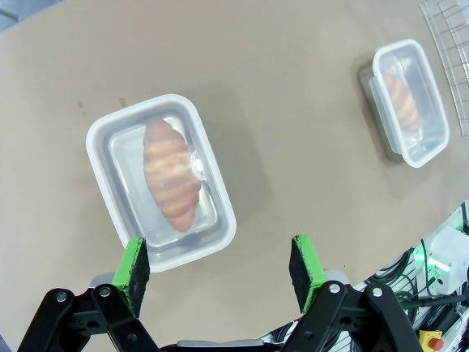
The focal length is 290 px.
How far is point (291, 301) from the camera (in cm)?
41.4
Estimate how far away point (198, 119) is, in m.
0.347
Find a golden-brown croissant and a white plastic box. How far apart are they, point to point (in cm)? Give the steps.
Golden-brown croissant: at (172, 183), depth ≈ 34.6 cm
White plastic box: at (115, 143), depth ≈ 37.1 cm
Gap across the image ≈ 9.4 cm
Depth gap = 37.1 − 34.6 = 2.5 cm
Straight-line distance = √(gap across the image² + depth gap²) = √(9.4² + 2.5²) = 9.7 cm
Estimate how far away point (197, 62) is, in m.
0.380
